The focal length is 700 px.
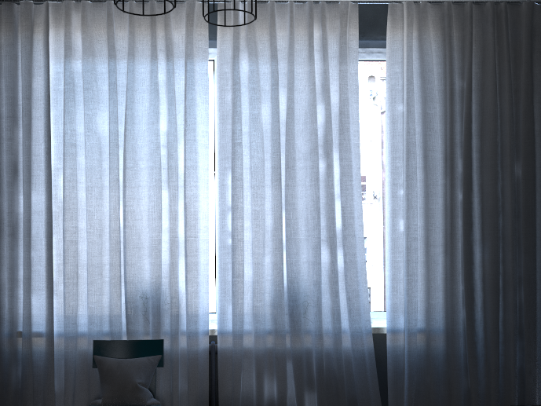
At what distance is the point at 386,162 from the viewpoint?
4218 mm

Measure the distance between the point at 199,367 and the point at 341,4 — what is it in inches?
90.4

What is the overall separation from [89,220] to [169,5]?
134 centimetres

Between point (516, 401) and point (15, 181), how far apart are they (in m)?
3.23

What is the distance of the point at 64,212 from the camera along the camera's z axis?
13.1 ft

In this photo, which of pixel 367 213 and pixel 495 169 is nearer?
pixel 495 169

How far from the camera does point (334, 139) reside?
420cm

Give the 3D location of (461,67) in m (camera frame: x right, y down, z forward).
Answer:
(1.14, -0.81, 4.28)

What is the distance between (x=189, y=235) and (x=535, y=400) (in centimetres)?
228

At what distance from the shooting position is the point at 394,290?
163 inches

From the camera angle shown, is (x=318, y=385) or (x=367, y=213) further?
(x=367, y=213)

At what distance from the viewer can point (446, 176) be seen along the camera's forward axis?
166 inches

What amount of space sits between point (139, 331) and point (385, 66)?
2.34 meters

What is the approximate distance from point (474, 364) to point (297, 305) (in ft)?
3.63

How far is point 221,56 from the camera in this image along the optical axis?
4178 millimetres

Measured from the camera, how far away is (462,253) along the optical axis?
4.21 metres

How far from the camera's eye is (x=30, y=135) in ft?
13.3

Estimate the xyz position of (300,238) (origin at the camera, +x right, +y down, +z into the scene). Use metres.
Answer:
(0.18, 0.21, 4.13)

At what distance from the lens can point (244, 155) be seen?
163 inches

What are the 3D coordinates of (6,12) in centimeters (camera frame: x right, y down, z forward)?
(-155, -112, 409)
